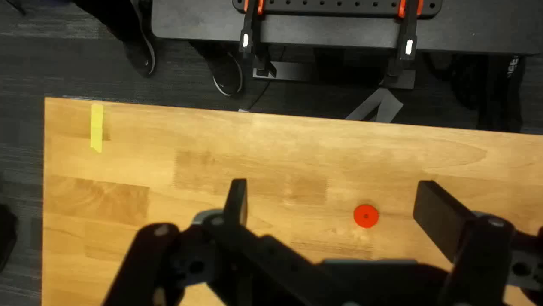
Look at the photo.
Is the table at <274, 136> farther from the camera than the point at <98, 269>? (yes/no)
no
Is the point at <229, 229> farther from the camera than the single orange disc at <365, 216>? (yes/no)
no
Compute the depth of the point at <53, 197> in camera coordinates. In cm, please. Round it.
approximately 62 centimetres
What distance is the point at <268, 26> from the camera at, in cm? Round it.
approximately 49 centimetres
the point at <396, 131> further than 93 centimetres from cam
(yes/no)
no
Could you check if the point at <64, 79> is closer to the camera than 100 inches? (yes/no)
yes
